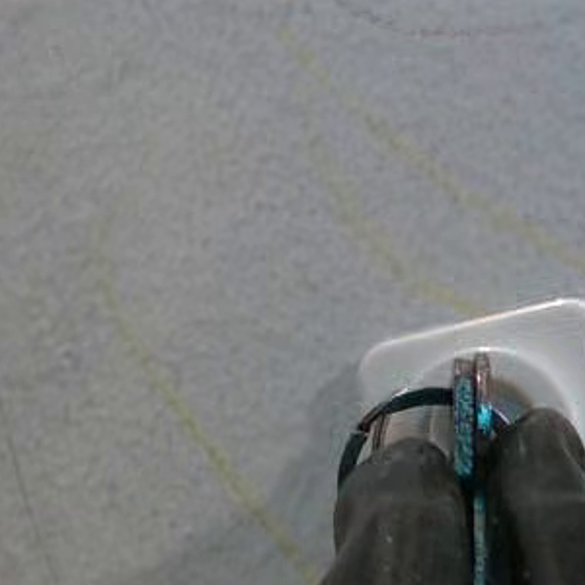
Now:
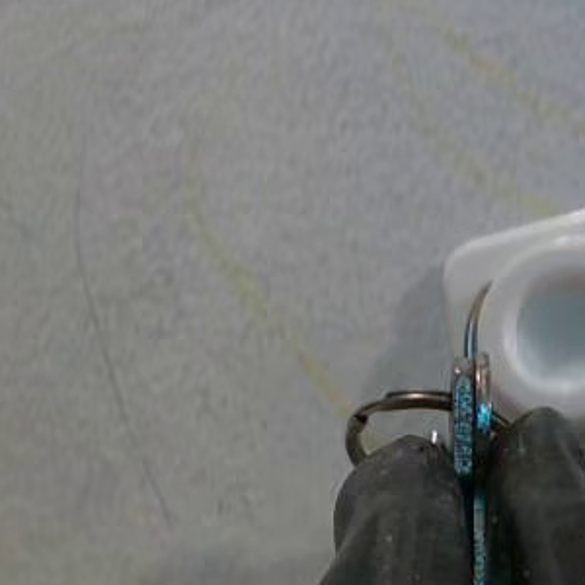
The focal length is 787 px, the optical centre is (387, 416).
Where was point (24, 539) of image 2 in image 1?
out of view
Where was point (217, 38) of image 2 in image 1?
[131, 109]
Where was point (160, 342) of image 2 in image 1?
[68, 429]
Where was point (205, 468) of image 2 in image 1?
[112, 569]
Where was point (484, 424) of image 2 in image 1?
on the gripper
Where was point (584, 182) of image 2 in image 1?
[503, 281]
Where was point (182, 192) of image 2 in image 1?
[92, 270]
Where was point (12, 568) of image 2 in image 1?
out of view
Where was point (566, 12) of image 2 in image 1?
[486, 100]
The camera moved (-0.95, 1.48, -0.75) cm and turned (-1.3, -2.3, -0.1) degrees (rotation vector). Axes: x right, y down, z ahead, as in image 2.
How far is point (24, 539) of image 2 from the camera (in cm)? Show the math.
Same point in image 1: out of view, so can't triangulate
Depth by eye ≈ 17.4 cm
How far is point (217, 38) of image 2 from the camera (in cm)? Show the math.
Same point in image 1: (131, 109)
Lens distortion: small
Without the rotation = (131, 109) rotated by (1.3, 2.3, 0.1) degrees = (164, 92)
Shift in y = 92 - 38 = 54 px
Pixels from centre = 92 - 416 = -324 px
Depth = (focal length × move down - pixels from centre × move ahead) / shift = (787 × 1.48 - (-324) × (-0.75)) / 54 = (1164.76 - 243) / 54 = 921.76 / 54 = 17.1 cm
